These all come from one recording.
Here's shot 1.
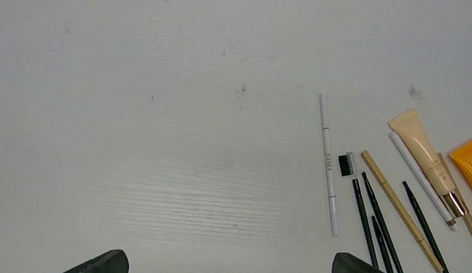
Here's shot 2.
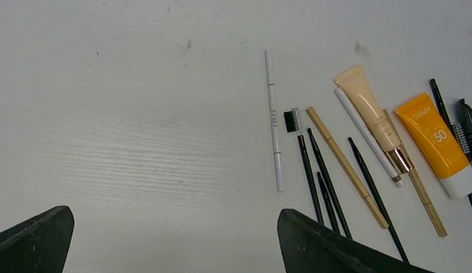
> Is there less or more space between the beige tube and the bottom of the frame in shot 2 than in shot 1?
more
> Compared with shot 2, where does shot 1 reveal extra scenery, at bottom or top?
top
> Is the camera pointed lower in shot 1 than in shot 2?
no
